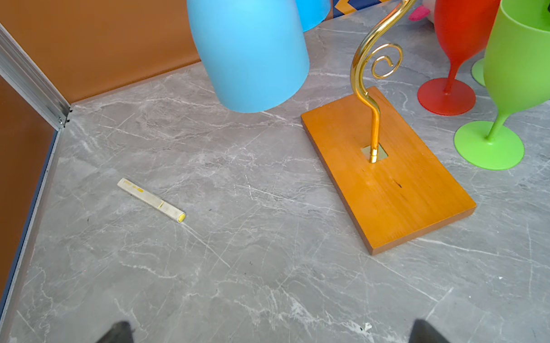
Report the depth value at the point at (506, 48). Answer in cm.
Around 27.1 centimeters
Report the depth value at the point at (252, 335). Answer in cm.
Around 31.3 centimeters
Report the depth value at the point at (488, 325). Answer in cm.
Around 28.1 centimeters
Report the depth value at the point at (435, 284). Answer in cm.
Around 30.8 centimeters
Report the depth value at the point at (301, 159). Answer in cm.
Around 42.7 centimeters
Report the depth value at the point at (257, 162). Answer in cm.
Around 43.9 centimeters
